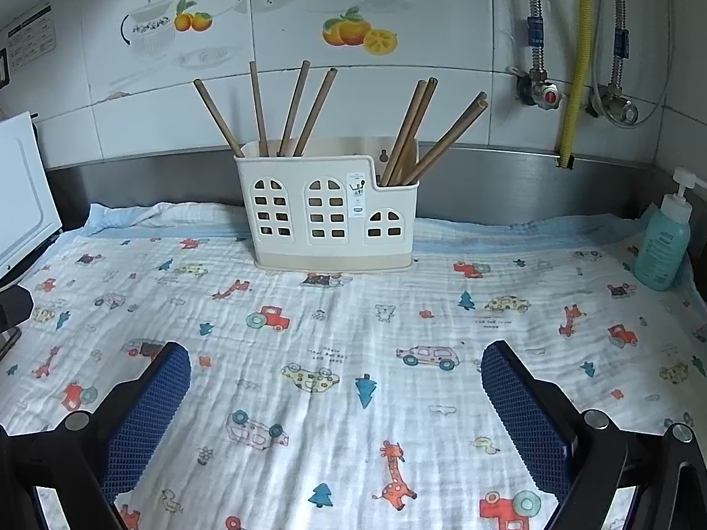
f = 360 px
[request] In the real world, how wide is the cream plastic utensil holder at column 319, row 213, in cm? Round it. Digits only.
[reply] 19
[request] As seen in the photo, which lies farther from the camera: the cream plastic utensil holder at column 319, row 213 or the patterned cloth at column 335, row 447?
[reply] cream plastic utensil holder
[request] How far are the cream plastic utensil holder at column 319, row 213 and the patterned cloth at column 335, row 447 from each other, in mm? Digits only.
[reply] 237
